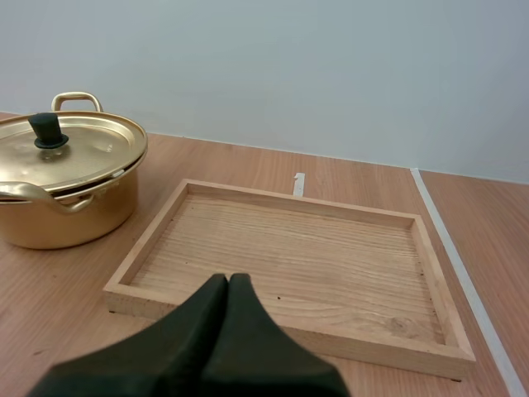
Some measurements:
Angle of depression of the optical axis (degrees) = 35
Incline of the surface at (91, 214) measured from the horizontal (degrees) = 76
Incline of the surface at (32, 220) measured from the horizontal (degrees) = 74
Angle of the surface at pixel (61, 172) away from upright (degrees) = 86
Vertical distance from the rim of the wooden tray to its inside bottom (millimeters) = 16
